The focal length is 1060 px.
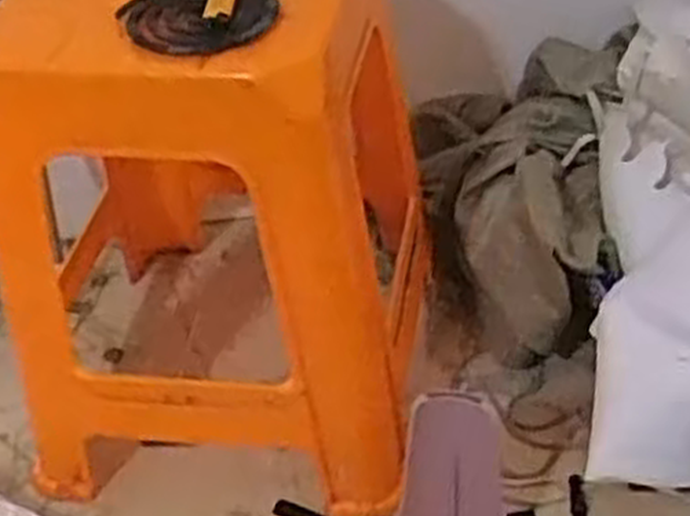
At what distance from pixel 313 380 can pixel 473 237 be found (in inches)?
10.58

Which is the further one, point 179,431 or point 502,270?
point 502,270

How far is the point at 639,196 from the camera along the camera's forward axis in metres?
1.198

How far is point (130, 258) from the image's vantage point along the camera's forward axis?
4.587 feet

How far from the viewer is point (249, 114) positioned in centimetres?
80.3

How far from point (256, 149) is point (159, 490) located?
447 mm

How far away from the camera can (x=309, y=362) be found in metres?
0.960

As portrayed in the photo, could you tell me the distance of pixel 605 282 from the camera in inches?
44.81

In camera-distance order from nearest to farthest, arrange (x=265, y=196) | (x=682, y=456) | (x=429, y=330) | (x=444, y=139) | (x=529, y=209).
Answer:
(x=265, y=196), (x=682, y=456), (x=529, y=209), (x=429, y=330), (x=444, y=139)

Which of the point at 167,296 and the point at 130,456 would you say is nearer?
the point at 130,456

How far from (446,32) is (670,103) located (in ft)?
1.481

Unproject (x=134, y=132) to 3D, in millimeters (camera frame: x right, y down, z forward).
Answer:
(-163, -98, 834)

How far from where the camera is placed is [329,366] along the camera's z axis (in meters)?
0.962

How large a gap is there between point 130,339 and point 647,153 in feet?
2.158

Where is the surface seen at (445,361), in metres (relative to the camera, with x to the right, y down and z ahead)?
(0.115, 0.118, 1.211)

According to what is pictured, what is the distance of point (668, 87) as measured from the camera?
3.892 ft

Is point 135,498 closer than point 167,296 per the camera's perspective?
Yes

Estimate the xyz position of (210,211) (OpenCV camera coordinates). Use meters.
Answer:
(-0.177, -0.062, 1.409)

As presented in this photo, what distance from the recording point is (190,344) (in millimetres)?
1328

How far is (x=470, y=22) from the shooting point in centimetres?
154.3

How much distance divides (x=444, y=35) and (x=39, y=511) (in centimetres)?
87.1

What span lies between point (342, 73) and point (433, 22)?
48.3cm

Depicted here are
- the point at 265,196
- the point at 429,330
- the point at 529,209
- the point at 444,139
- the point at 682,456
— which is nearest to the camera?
the point at 265,196
